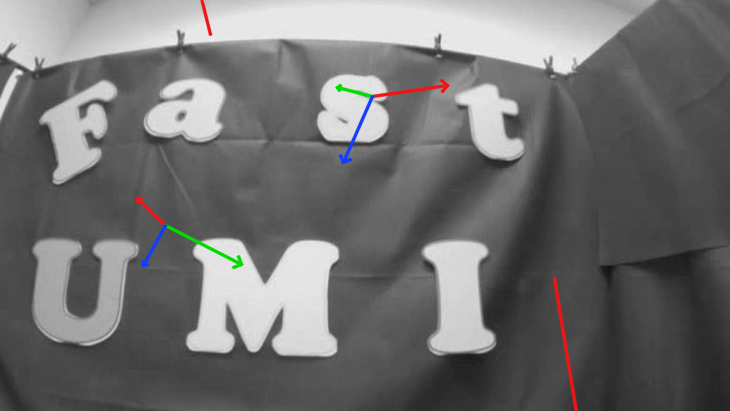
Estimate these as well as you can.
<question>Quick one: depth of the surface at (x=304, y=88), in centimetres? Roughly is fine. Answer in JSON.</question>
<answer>{"answer_cm": 120}</answer>
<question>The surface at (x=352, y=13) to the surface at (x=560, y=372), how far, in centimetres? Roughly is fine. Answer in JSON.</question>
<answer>{"answer_cm": 166}</answer>
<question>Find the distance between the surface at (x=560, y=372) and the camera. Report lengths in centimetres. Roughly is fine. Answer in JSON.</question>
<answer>{"answer_cm": 86}</answer>
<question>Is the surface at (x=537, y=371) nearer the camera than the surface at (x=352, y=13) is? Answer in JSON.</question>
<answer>{"answer": true}</answer>
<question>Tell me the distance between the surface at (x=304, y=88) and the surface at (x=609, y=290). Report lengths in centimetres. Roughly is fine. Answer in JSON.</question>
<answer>{"answer_cm": 111}</answer>
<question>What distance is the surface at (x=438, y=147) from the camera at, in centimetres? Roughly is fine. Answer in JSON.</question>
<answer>{"answer_cm": 115}</answer>
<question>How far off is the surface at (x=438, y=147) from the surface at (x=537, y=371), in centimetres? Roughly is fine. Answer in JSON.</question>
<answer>{"answer_cm": 74}</answer>
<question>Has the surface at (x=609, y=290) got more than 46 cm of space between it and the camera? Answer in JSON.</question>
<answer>{"answer": true}</answer>
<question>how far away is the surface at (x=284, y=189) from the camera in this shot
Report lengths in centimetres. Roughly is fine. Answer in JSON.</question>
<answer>{"answer_cm": 104}</answer>
